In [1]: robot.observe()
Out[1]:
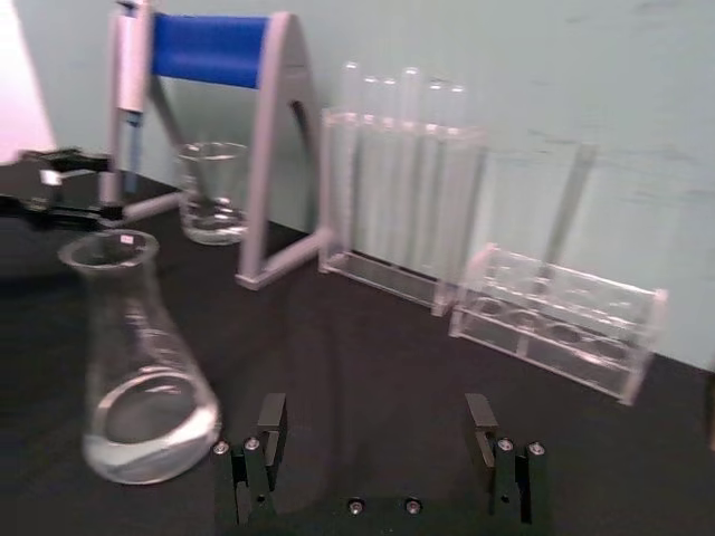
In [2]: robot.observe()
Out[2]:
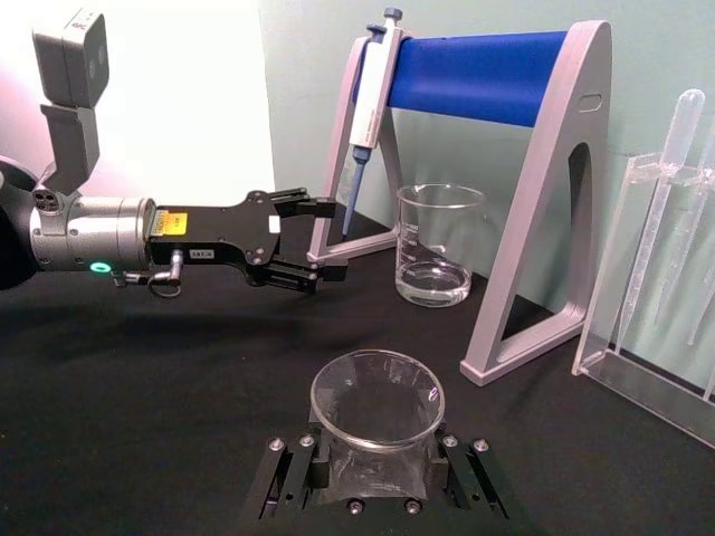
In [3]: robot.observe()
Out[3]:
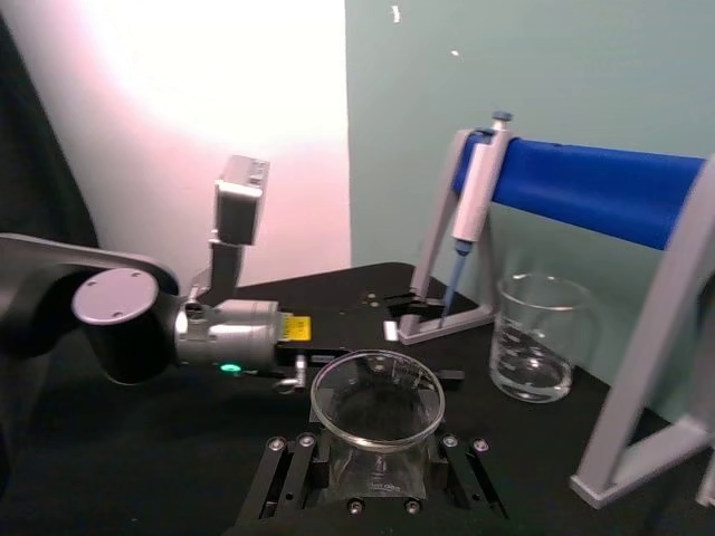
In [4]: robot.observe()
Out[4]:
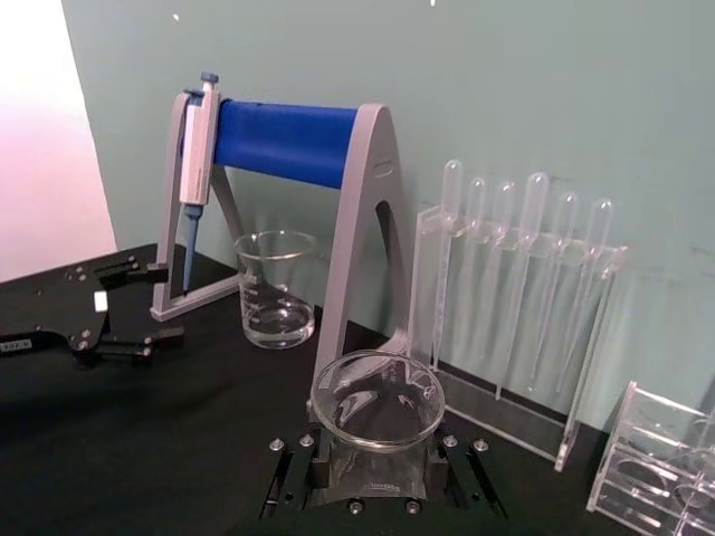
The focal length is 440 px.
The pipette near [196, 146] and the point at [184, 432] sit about 28.1 cm from each other.
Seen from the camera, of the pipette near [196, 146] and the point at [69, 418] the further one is the pipette near [196, 146].
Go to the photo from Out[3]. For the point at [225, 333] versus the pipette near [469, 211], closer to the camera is the point at [225, 333].
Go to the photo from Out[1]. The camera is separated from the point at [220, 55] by 46.1 cm.
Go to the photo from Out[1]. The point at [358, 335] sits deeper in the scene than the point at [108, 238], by 16.9 cm.
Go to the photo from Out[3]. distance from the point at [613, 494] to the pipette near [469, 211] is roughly 28.0 cm
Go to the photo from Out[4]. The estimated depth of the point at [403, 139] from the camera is 43.9 cm.
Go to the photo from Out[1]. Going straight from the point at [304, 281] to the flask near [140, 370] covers 25.6 cm.
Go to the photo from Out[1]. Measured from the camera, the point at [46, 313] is 42.4 cm away.
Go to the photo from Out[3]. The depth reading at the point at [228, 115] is 91.3 cm.
